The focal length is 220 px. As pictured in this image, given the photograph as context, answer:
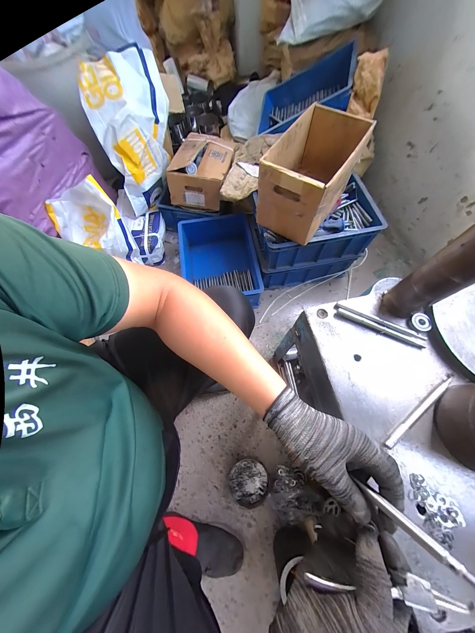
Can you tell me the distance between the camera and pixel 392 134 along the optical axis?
100.1 centimetres

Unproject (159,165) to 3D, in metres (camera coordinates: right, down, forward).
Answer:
(-0.343, -0.663, 0.946)

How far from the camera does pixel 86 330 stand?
0.244m

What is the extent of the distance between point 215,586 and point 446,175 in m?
1.561

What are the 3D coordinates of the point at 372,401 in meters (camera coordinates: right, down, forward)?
(0.232, 0.145, 0.371)

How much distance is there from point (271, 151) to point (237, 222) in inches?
14.34

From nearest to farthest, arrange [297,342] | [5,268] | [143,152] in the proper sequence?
[5,268] < [297,342] < [143,152]

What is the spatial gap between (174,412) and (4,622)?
0.884ft

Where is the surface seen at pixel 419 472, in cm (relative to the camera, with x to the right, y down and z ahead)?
(27.9, 23.9, 33.2)

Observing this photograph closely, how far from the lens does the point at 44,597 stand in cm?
17.4

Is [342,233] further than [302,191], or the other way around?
[342,233]

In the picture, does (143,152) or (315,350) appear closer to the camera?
(315,350)

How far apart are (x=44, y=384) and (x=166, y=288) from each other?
0.565 feet

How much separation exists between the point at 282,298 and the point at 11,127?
997 millimetres

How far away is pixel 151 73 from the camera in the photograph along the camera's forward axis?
0.851m

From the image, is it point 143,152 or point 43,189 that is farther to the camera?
point 143,152

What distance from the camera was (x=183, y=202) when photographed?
905 millimetres

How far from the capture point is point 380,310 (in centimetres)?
43.1

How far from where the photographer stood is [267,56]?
45.62 inches

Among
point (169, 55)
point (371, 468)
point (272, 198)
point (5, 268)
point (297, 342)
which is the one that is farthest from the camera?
point (169, 55)

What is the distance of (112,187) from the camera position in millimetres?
991

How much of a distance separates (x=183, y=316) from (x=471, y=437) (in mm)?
430

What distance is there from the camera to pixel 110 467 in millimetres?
276
